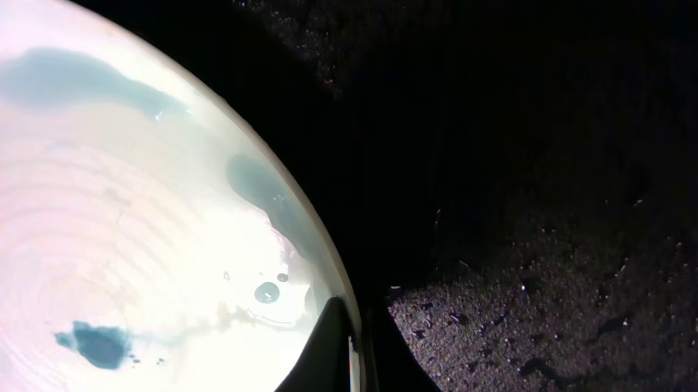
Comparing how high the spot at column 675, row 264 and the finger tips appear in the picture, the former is higher.
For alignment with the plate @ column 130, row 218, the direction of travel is left.
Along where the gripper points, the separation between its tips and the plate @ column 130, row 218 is 14 mm.
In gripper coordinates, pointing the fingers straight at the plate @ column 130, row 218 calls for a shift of 60 mm to the left and 25 mm up.
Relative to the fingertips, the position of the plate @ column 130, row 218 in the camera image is higher.
